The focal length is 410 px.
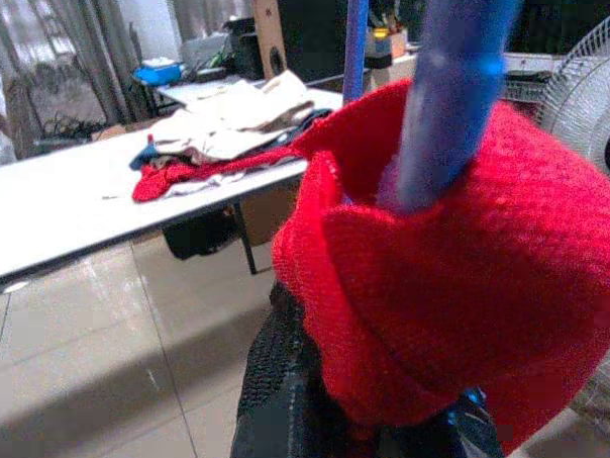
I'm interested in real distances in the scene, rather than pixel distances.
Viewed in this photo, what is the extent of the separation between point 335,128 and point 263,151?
2.617ft

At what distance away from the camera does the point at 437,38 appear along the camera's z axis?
0.048 m

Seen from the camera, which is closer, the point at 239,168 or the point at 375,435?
the point at 375,435

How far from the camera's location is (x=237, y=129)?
87.1 cm

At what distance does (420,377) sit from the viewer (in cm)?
5.4

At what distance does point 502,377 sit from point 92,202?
910 mm

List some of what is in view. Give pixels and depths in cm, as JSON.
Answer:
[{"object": "red cloth", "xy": [466, 280], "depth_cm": 5.1}, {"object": "blue bar", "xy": [450, 88], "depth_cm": 4.8}]

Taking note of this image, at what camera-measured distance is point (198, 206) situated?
2.454 ft

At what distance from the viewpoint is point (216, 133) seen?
86.7 centimetres

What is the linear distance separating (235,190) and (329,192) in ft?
2.398

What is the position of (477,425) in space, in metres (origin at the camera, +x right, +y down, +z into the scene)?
(0.027, 0.030, 0.062)

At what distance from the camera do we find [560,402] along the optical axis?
3.52 inches

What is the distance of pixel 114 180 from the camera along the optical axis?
36.10 inches

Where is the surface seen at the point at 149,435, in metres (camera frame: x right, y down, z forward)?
(-0.400, 0.533, 1.049)

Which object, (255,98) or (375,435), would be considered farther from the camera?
(255,98)

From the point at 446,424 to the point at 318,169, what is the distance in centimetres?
4.3

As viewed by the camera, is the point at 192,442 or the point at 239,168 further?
the point at 192,442

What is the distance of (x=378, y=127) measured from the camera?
60 mm
